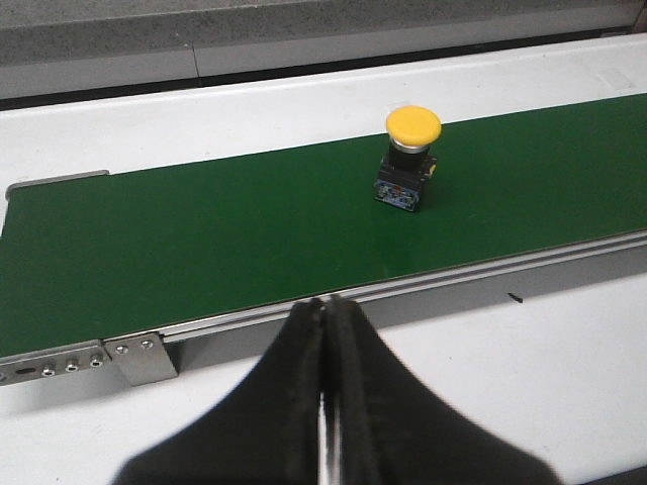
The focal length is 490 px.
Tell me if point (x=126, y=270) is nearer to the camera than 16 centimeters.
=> no
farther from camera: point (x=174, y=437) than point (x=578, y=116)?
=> no
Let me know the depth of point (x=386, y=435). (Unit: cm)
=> approx. 6.6 centimeters
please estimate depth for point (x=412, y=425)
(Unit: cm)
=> approx. 6.9 centimeters
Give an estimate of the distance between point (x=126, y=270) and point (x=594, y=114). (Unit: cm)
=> approx. 42.7 centimeters
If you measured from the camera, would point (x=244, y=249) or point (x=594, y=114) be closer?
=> point (x=244, y=249)
